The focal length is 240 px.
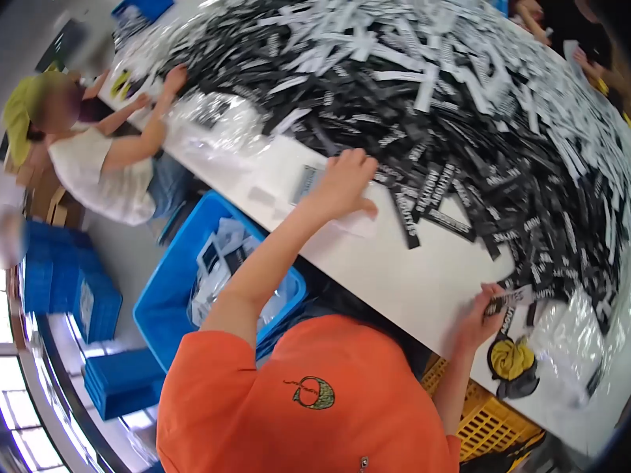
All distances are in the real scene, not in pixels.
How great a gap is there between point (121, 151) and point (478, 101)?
916 millimetres

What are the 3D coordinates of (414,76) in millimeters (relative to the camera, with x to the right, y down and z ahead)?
(202, -316, 375)

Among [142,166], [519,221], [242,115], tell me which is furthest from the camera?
[142,166]

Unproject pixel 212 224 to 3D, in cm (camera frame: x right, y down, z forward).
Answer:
(-35.2, -4.2, 77.4)

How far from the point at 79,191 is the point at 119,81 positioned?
100.4cm

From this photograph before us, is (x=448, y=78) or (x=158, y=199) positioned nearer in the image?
(x=448, y=78)

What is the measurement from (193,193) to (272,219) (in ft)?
1.914

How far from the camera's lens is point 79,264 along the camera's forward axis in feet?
4.822

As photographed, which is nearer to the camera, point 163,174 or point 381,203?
point 381,203

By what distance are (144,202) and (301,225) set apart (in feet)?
2.210

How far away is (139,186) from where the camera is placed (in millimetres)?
677

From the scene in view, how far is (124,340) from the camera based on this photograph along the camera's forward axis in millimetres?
1505

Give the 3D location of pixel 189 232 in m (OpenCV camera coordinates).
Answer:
(-0.400, -0.012, 0.701)

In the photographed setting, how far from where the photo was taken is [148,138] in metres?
0.564

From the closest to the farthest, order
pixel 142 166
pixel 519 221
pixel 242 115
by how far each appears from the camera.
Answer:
1. pixel 519 221
2. pixel 242 115
3. pixel 142 166

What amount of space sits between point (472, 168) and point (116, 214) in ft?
3.533

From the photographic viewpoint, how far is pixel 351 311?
21.00 inches

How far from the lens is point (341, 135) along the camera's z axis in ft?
1.542

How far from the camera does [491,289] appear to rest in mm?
306

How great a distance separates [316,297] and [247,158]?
37.2 centimetres

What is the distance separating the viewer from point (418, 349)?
0.502 meters

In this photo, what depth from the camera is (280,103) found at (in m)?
0.462

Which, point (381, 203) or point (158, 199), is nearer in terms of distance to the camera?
point (381, 203)
